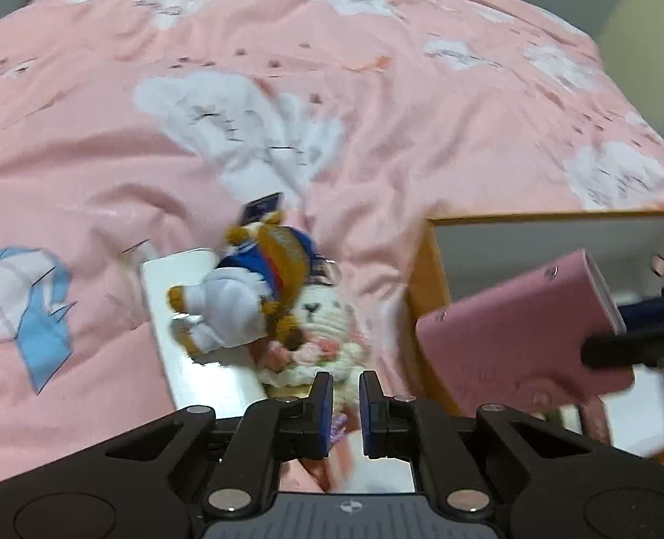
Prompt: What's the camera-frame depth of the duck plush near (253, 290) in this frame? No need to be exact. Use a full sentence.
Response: The camera sees the duck plush near (253, 290) at a depth of 220 mm.

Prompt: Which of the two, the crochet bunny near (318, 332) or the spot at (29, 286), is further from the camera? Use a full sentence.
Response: Of the crochet bunny near (318, 332) and the spot at (29, 286), the one with the larger depth is the crochet bunny near (318, 332).

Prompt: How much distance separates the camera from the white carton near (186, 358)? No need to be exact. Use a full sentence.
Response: In camera coordinates, the white carton near (186, 358) has a depth of 234 mm.

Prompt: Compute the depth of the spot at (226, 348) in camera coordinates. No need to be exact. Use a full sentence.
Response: Looking through the camera, the spot at (226, 348) is about 245 mm away.

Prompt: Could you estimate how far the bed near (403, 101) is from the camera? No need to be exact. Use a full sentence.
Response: The picture puts the bed near (403, 101) at a depth of 439 mm.

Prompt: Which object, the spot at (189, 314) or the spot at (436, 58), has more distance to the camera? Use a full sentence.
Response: Looking at the spot at (189, 314) and the spot at (436, 58), the one further back is the spot at (436, 58).

